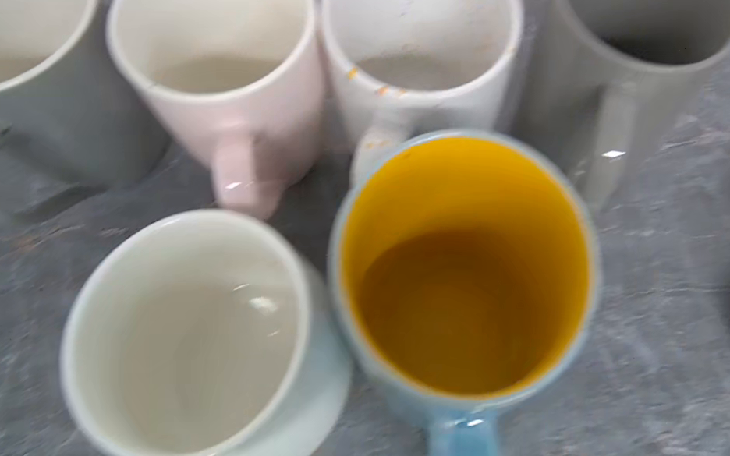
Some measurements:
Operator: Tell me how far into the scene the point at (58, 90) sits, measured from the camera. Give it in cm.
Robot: 22.1 centimetres.
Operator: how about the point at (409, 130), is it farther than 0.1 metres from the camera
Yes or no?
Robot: Yes.
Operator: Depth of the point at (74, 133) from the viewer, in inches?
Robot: 9.6 inches.
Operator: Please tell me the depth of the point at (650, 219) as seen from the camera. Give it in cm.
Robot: 27.8 centimetres.
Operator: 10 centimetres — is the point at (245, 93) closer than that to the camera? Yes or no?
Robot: No.
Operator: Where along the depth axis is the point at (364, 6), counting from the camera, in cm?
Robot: 25.7 centimetres.
